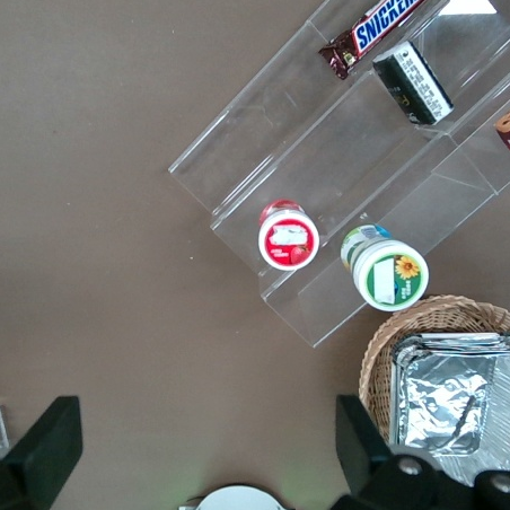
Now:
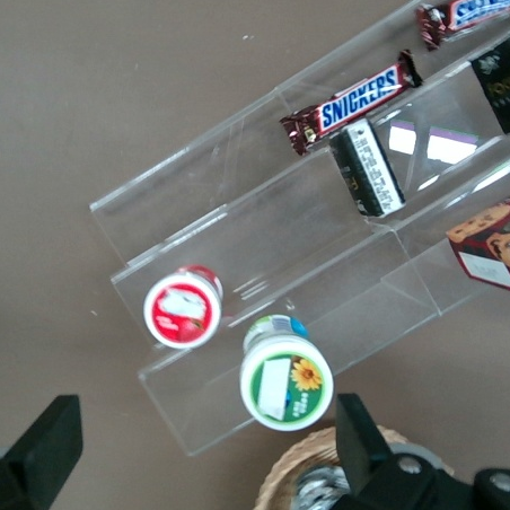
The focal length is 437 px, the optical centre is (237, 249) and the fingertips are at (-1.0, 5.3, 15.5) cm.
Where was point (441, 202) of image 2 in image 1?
[485, 99]
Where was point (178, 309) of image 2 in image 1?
[286, 240]
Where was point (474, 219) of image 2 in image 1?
out of view
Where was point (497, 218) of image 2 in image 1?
out of view
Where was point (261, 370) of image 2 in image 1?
[372, 272]
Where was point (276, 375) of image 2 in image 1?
[384, 272]
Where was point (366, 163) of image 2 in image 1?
[414, 80]
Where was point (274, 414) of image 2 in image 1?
[388, 300]
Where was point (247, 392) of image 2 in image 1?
[365, 289]
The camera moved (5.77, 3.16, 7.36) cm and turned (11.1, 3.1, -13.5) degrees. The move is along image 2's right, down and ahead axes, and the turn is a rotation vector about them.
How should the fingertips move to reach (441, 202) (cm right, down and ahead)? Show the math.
Match in image 1: (485, 99)
Lens distortion: small
With the camera's turn undone = (485, 99) rotated by (-11.1, -3.1, 13.5) degrees = (464, 245)
Disparity in y = 245 − 202 = 43 px
Pixels from centre = 245 − 249 = -4 px
Depth = (focal length × move down − pixels from centre × move ahead) ÷ disparity = (437 × 3.16 − (-4) × 7.36) ÷ 43 = (1380.92 − (-29.44)) ÷ 43 = 1410.36 ÷ 43 = 32.8 cm
Right of the camera = (x − centre x) × depth ÷ focal length = (441 − 237) × 32.8 ÷ 437 = 15.3 cm
Down from the camera = (y − centre y) × depth ÷ focal length = (202 − 249) × 32.8 ÷ 437 = -3.5 cm
Offset = (right, down, depth) − fingertips = (15.3, -3.5, 32.8) − (-1.0, 5.3, 15.5) = (16.3, -8.8, 17.3) cm
If I closed now, would that point be between the fingertips? no
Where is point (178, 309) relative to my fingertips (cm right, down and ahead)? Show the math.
Match in image 1: (286, 240)
Lens distortion: small
With the camera's turn undone = (286, 240) rotated by (-11.1, -3.1, 13.5) degrees = (254, 334)
Disparity in x = 254 − 178 = 76 px
Pixels from centre = 254 − 237 = 17 px
Depth = (focal length × move right − pixels from centre × move ahead) ÷ disparity = (437 × 5.77 − 17 × 7.36) ÷ 76 = (2521.49 − 125.12) ÷ 76 = 2396.37 ÷ 76 = 31.5 cm
Right of the camera = (x − centre x) × depth ÷ focal length = (178 − 237) × 31.5 ÷ 437 = -4.3 cm
Down from the camera = (y − centre y) × depth ÷ focal length = (309 − 249) × 31.5 ÷ 437 = 4.3 cm
Offset = (right, down, depth) − fingertips = (-4.3, 4.3, 31.5) − (-1.0, 5.3, 15.5) = (-3.3, -1.0, 16.0) cm
If I closed now, would that point be between the fingertips? no
